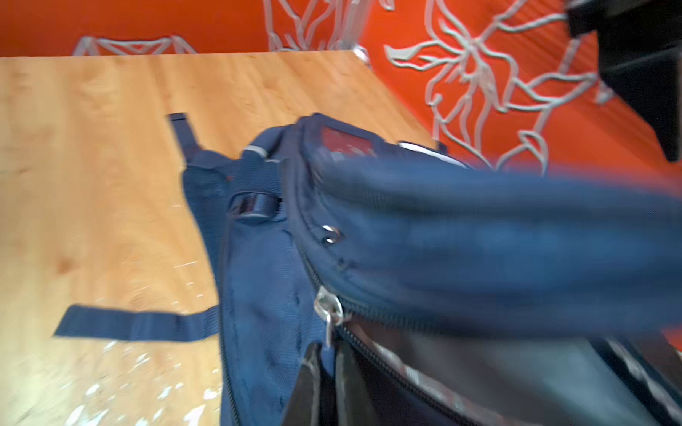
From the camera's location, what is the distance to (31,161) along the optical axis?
0.911ft

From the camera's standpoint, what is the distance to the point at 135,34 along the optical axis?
0.441 metres

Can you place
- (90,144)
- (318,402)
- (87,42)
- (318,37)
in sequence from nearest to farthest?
(318,402)
(90,144)
(87,42)
(318,37)

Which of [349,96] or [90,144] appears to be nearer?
[90,144]

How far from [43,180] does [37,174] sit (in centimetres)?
1.1

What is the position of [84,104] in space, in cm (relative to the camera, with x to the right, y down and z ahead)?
(-36.4, -14.4, 34.0)

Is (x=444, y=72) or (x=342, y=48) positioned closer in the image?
(x=444, y=72)

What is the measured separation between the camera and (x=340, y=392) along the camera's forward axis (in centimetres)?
7.1

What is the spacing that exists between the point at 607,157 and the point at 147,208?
61.6 centimetres

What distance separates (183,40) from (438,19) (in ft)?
1.660

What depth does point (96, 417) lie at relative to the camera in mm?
194

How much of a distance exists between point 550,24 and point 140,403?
2.129ft

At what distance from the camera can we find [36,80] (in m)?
0.337

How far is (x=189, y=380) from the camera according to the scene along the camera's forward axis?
0.731 ft

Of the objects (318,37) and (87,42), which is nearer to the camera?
(87,42)

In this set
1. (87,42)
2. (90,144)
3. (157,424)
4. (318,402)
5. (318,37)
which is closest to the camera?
(318,402)

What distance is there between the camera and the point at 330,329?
0.302ft

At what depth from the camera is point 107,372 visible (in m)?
0.208

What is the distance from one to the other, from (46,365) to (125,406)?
7.2 centimetres

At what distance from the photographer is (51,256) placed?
0.779ft

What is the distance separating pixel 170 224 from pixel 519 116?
552 millimetres

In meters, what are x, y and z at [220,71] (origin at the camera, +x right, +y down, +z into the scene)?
(-0.228, -0.250, 0.466)

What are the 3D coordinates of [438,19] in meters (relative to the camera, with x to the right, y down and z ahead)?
(0.189, -0.356, 0.504)
